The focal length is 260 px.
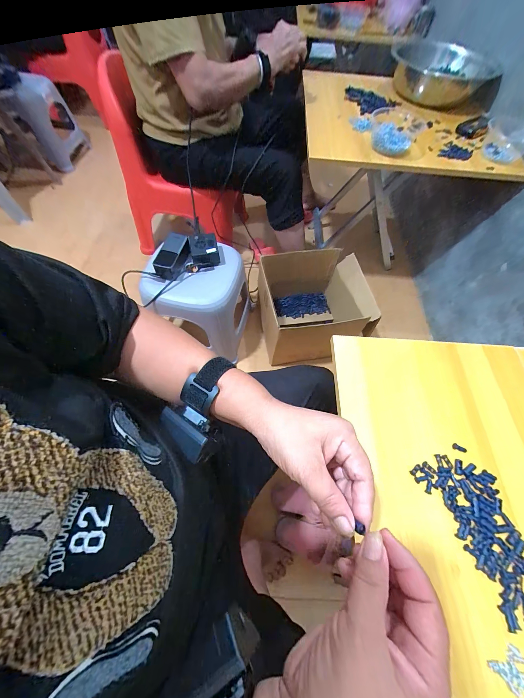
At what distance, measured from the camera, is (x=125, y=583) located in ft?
0.589

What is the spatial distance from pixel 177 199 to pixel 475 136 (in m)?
0.931

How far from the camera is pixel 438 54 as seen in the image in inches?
33.97

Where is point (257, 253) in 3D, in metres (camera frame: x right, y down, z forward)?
(-0.020, -0.410, 1.125)

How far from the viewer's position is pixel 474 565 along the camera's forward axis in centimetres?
28.4

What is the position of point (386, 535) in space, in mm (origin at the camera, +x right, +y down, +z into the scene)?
(89, 134, 188)

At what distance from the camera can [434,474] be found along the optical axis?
1.064 feet

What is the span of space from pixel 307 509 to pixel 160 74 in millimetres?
1173

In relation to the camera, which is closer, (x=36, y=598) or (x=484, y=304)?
(x=36, y=598)

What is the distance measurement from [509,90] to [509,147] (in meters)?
0.258

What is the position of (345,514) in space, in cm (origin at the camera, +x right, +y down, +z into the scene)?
(6.5, 12.9, 20.4)

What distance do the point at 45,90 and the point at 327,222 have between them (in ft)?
5.024

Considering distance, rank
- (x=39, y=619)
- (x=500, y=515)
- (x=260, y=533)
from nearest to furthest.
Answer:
(x=39, y=619) → (x=500, y=515) → (x=260, y=533)

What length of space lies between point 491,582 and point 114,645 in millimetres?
361

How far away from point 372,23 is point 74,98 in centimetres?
166.4

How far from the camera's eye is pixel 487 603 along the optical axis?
270 mm

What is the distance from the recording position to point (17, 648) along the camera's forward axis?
150mm

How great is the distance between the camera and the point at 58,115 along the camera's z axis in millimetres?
1363

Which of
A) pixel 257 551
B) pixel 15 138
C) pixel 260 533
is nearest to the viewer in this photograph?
pixel 257 551

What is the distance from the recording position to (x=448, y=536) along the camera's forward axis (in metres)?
0.296

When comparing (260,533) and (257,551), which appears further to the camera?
(260,533)

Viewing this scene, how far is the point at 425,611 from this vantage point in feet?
0.526

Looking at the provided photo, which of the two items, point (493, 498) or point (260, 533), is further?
point (260, 533)
